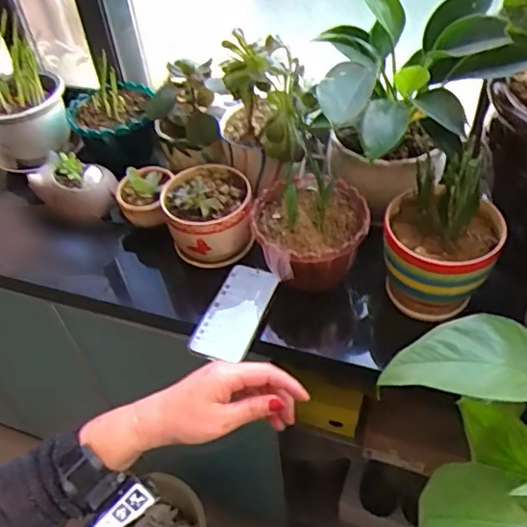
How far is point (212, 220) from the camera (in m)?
0.71
